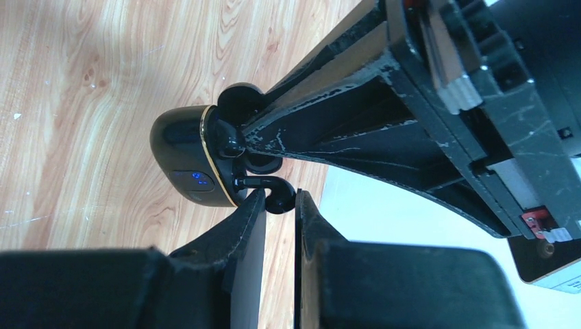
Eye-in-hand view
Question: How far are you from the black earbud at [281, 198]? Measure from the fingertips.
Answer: About 1 cm

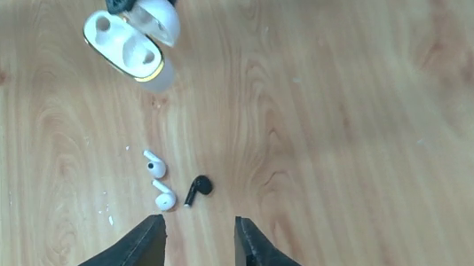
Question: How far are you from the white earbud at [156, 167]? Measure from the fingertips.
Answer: About 21 cm

